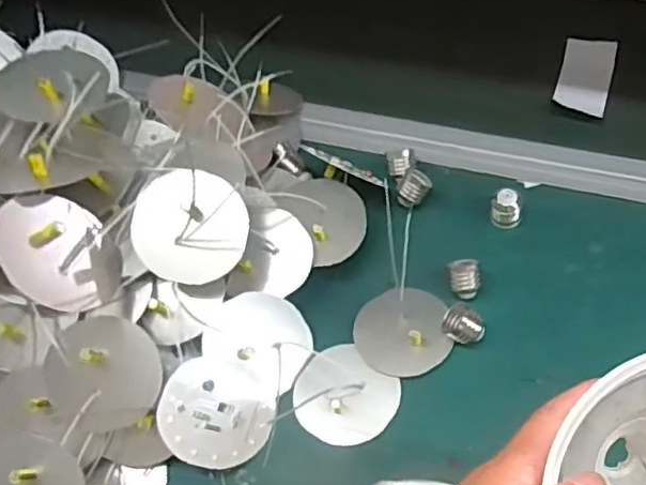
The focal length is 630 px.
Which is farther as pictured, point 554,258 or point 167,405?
point 554,258

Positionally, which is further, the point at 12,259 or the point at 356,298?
the point at 356,298

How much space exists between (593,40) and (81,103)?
446mm

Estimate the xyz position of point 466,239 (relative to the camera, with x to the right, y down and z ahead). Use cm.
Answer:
(12.0, -0.2, 51.1)

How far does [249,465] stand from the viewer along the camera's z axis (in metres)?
0.443

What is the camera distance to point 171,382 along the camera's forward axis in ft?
1.454

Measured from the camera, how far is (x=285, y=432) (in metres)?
0.446

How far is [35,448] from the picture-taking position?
455 mm

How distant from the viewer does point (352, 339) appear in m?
0.480

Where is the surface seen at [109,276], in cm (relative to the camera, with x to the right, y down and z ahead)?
(-13.6, 2.8, 46.9)

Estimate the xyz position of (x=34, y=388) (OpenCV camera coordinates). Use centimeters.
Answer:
(-18.5, 10.2, 46.2)

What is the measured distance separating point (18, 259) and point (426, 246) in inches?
10.62

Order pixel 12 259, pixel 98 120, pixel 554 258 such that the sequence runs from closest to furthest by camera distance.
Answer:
pixel 12 259, pixel 554 258, pixel 98 120

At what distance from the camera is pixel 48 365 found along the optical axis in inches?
18.02

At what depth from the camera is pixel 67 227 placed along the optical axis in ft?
1.487

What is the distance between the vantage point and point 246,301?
18.77 inches

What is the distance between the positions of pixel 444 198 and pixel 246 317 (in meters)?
0.193

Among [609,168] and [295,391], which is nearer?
[295,391]

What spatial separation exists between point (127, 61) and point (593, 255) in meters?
0.482

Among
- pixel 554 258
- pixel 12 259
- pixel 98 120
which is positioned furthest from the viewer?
pixel 98 120

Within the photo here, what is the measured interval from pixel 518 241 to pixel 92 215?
308 millimetres

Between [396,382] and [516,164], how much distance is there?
0.749 ft

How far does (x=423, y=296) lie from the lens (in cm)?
48.4
